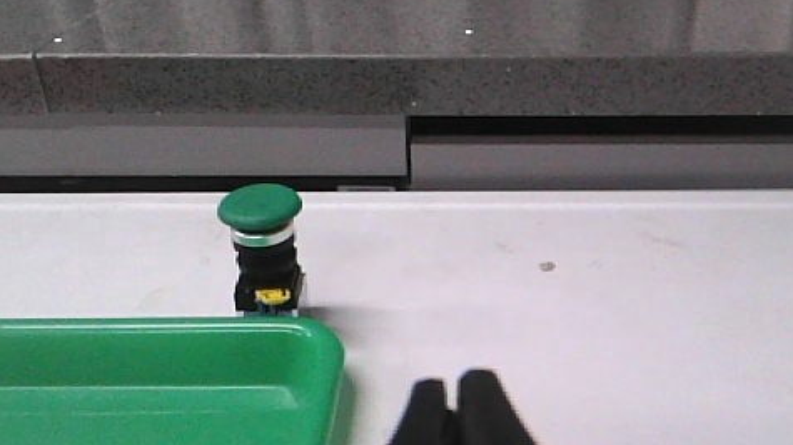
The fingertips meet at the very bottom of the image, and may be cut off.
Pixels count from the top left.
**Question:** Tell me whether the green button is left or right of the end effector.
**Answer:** left

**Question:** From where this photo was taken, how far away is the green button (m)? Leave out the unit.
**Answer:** 0.380

